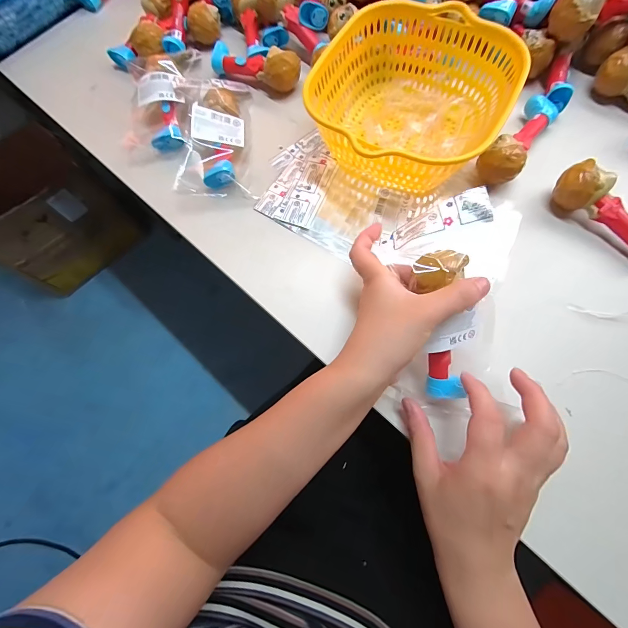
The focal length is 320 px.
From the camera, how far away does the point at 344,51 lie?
36.5 centimetres

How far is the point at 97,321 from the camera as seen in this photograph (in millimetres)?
1263

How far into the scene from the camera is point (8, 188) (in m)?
1.023

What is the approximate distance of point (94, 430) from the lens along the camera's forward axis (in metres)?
1.217

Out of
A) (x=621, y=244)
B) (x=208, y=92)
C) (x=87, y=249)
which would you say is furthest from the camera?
(x=87, y=249)

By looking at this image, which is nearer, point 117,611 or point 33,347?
point 117,611

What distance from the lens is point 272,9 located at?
16.67 inches

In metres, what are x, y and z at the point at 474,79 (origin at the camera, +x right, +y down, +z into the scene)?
(0.187, -0.273, 0.371)

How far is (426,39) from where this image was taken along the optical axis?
1.220 ft

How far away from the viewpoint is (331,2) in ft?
1.424

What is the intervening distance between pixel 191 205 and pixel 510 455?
1.337 feet

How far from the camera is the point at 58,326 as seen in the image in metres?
1.202

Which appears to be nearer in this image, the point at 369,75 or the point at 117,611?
the point at 117,611

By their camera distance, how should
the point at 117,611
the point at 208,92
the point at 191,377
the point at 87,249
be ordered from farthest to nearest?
1. the point at 191,377
2. the point at 87,249
3. the point at 208,92
4. the point at 117,611

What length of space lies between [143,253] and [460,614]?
4.436 feet

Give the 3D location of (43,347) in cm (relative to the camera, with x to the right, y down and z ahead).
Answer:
(-102.7, 12.5, 120.6)

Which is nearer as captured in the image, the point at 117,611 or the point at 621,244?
the point at 117,611

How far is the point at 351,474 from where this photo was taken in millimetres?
418

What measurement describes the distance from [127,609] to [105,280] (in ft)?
4.261

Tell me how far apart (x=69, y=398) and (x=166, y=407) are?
13.66 inches

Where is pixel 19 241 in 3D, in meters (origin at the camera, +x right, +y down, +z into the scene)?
(-0.888, -0.218, 0.960)

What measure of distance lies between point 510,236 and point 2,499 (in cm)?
158.9

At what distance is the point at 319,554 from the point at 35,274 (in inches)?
48.33
